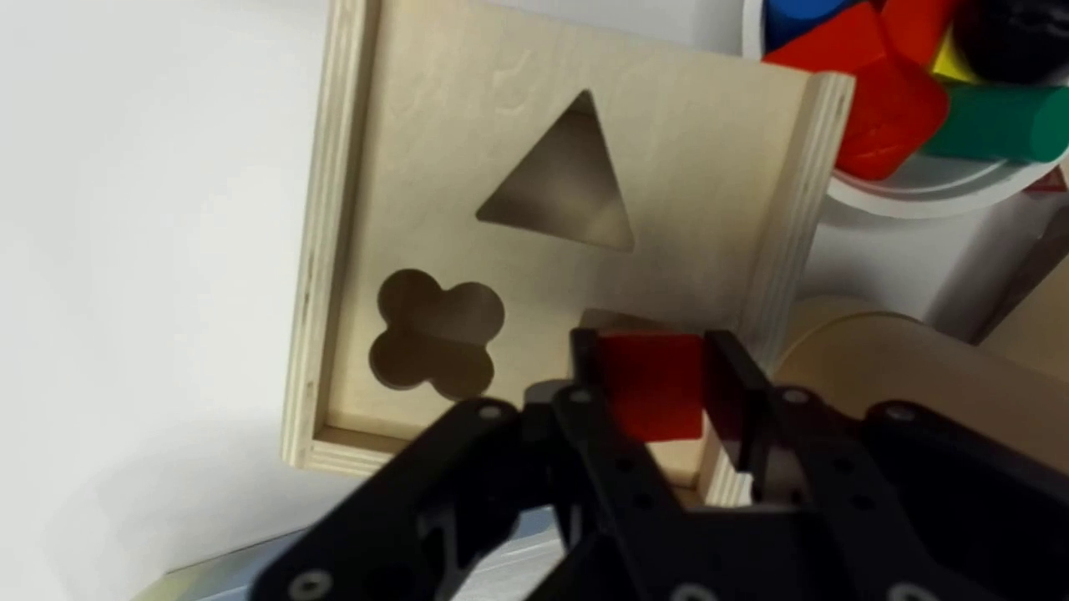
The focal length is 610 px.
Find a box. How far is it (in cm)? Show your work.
Location: (697, 141)
Endpoints: (305, 224), (796, 286)
Span in pixels = √((796 - 305)² + (286 - 224)²) = 495 px
Real span ≈ 14.2 cm
Distance = focal length · real span / span in pixels = 610 · 14.2 / 495 = 17.5 cm
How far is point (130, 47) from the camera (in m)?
0.300
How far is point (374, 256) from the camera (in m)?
0.183
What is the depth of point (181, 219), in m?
0.317
